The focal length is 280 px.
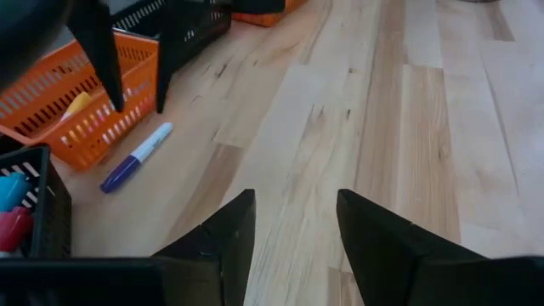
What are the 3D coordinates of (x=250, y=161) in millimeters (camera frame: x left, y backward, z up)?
(21, -247, -5)

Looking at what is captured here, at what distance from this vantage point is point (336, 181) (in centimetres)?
22.7

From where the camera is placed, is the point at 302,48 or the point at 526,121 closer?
the point at 526,121

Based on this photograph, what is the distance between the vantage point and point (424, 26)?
1.259 ft

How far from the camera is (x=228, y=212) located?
3.27 inches

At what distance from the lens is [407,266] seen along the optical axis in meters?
0.062

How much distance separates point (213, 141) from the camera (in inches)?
10.46

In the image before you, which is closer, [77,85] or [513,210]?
[513,210]

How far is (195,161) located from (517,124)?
30.0 cm

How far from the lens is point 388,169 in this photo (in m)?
0.231

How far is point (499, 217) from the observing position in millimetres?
197

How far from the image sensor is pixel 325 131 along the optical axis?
10.43 inches

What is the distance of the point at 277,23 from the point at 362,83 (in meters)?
0.189

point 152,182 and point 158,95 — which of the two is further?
point 152,182

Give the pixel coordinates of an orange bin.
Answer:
[76,110]

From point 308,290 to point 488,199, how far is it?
15.4 centimetres

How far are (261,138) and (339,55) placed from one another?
0.555 feet

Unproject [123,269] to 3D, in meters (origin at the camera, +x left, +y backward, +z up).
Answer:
(0.019, -0.035, -0.015)
